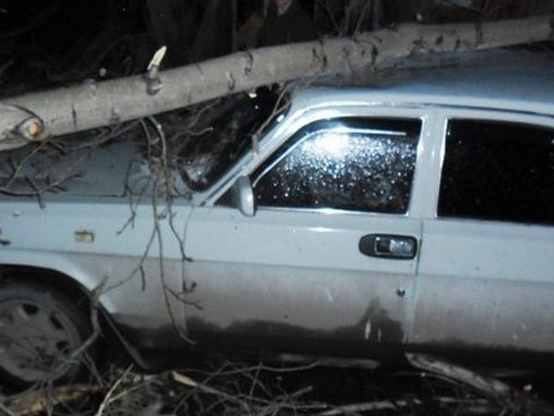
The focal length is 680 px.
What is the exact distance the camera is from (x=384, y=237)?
10.4ft

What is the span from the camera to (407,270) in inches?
127

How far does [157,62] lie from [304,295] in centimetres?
130

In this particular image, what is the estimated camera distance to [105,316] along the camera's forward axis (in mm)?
3414

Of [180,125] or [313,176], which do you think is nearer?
[313,176]

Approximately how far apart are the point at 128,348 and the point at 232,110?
1377 millimetres

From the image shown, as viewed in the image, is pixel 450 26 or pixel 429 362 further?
pixel 450 26

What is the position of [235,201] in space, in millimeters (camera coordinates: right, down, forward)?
(-193, -32, 3144)

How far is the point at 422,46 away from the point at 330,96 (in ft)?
3.83

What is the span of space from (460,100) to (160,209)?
4.87 ft

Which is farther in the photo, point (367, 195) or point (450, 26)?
point (450, 26)

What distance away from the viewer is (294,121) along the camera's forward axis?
3134mm

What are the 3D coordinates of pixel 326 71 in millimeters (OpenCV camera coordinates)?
(266, -736, 3679)

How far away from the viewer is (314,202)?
321 centimetres

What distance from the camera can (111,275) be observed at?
10.9 feet

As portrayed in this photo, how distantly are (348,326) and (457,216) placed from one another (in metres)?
0.75

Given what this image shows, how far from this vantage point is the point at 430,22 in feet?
23.1

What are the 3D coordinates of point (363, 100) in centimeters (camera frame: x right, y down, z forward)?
(40, -50, 315)

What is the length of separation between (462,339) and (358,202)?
0.87 metres

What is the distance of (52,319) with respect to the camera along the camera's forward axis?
11.3ft

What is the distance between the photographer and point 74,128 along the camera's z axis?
3.07 m
